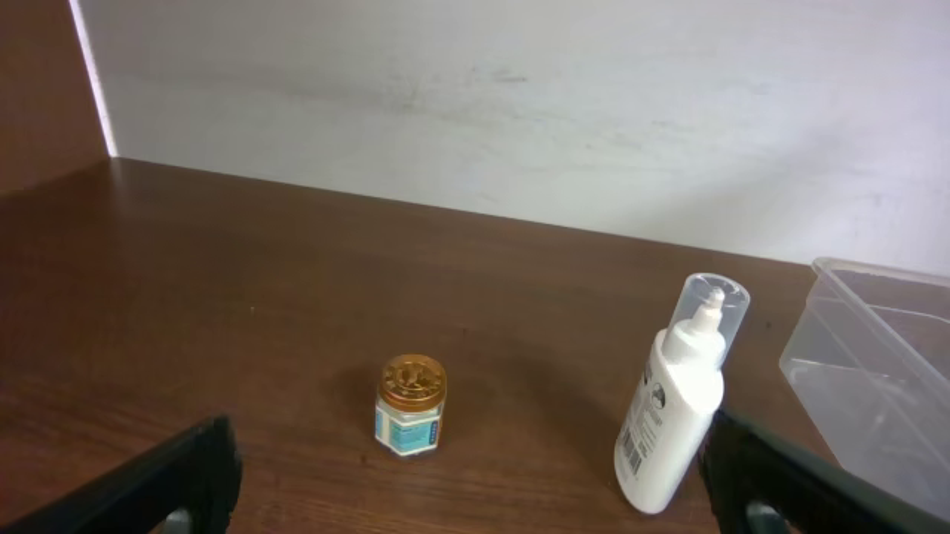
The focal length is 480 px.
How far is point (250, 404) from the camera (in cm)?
31.5
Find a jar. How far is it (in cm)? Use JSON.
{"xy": [410, 398], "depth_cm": 26.9}
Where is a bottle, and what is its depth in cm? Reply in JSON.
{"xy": [677, 398], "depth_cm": 23.1}
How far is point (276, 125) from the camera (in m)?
0.626
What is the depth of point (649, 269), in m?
0.556
